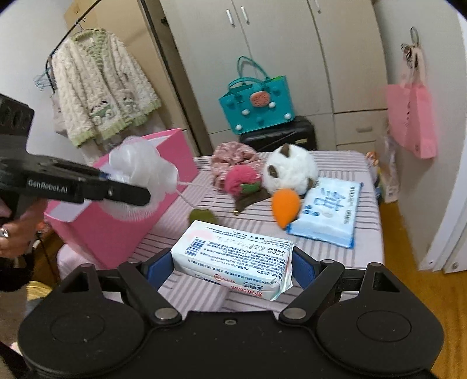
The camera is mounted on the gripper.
I'd like the real length of the white tissue pack, please. Answer in centimeters. Tell me briefly.

Probably 7.6 cm.

Which one's further back, the white tissue pack or the orange sponge? Tell me briefly.

the orange sponge

